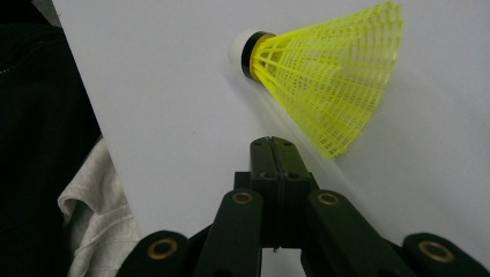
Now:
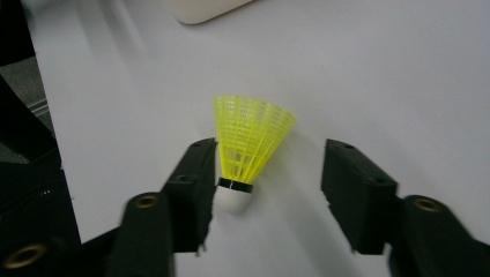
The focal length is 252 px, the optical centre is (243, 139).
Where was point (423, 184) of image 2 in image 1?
out of view
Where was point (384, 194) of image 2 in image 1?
on the gripper
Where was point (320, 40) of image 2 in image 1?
out of view
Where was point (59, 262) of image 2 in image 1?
on the gripper
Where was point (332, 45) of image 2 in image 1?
out of view
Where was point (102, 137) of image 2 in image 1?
out of view
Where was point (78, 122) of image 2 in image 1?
out of view
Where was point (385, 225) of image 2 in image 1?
on the gripper
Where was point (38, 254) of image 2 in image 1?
on the gripper
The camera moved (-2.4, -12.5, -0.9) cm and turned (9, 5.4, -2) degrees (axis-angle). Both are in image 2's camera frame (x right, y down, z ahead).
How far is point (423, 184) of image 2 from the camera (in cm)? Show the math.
Same point in image 1: out of view, so can't triangulate
Estimated depth ≈ 18.9 cm
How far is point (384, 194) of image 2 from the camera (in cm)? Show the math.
Same point in image 1: it moves with the camera, so can't triangulate
Estimated depth ≈ 7.0 cm
